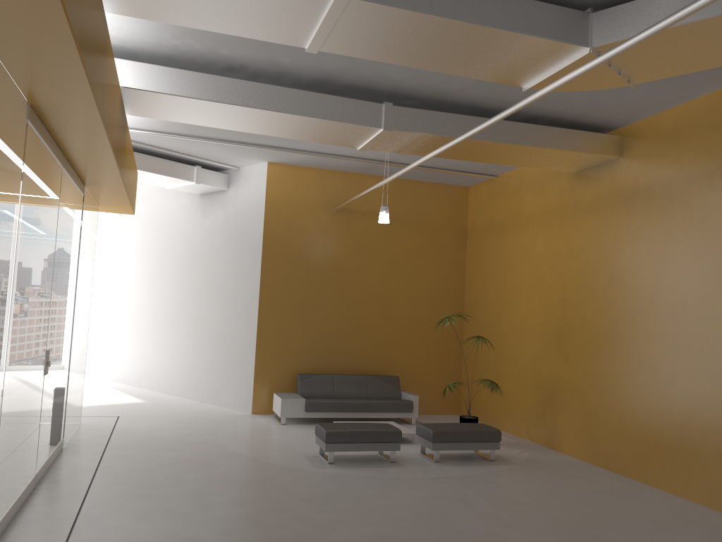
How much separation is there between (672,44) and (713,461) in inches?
170

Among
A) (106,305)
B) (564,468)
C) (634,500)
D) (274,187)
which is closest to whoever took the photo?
(634,500)

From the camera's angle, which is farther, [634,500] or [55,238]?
[634,500]

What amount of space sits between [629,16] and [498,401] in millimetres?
7278

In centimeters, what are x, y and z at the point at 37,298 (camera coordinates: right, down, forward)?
(-288, 24, 556)

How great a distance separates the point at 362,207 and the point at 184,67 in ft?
17.4

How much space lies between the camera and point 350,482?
686 centimetres

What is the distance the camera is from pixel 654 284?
7.56 m

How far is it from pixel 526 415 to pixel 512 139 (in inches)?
180

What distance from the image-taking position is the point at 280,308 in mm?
11223

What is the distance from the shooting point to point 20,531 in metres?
4.91

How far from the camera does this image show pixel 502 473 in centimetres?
765

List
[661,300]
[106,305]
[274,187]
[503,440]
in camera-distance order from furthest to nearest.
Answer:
1. [106,305]
2. [274,187]
3. [503,440]
4. [661,300]

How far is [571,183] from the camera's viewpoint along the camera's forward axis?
9286 millimetres

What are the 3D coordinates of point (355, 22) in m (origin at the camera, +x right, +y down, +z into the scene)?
(-0.05, -1.94, 4.90)

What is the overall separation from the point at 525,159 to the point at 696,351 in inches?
128

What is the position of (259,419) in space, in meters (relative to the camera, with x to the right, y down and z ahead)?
(-1.70, 2.49, 10.51)

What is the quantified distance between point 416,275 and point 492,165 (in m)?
2.61

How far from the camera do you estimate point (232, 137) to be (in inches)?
385

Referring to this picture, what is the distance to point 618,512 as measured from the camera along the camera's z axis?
20.6ft

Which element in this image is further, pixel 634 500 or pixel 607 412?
pixel 607 412

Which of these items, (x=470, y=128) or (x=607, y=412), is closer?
(x=470, y=128)

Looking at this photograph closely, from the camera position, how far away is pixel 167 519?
5.38 m
